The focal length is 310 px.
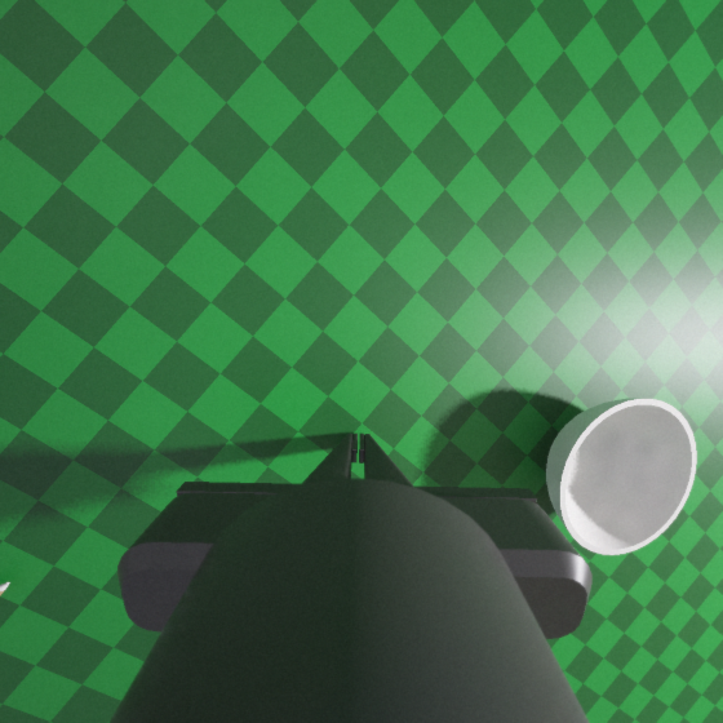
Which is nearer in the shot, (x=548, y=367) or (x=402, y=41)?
(x=402, y=41)

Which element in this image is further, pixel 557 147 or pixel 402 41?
pixel 557 147

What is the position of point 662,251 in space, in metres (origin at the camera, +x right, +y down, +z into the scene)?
(0.174, -0.064, 0.179)

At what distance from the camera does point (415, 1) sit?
13.6cm

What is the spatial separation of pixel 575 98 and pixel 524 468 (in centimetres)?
19.7

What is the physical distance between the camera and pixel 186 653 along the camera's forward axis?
0.126 feet

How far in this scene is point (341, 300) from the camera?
0.483 feet

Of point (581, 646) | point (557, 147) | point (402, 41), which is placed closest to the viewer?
point (402, 41)

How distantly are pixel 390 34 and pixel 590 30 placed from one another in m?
0.104

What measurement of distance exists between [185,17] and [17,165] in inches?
3.39

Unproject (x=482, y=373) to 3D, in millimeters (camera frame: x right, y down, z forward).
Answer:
(65, 7, 167)

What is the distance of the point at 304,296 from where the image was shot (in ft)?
0.471

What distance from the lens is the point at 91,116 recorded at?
4.70 inches

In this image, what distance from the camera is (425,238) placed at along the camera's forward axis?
0.151m

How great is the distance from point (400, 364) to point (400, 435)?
38 mm

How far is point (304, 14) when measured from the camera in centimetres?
12.8

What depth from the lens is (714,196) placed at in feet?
0.593
